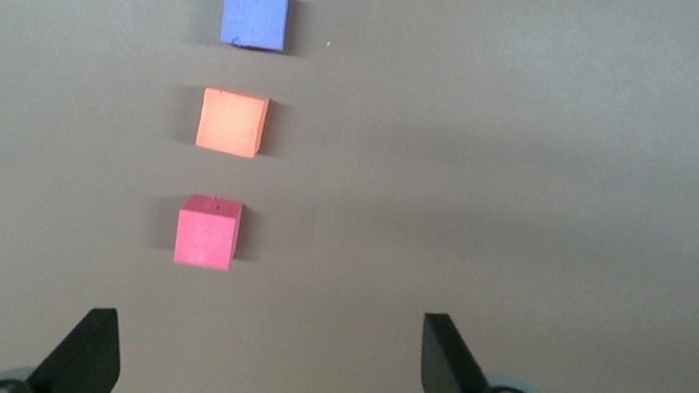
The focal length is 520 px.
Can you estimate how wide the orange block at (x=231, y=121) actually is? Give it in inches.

About 2.6 in.

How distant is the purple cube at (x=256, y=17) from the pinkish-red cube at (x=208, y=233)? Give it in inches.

Best guess: 9.0 in.

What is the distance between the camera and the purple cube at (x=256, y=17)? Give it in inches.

20.2 in or so.

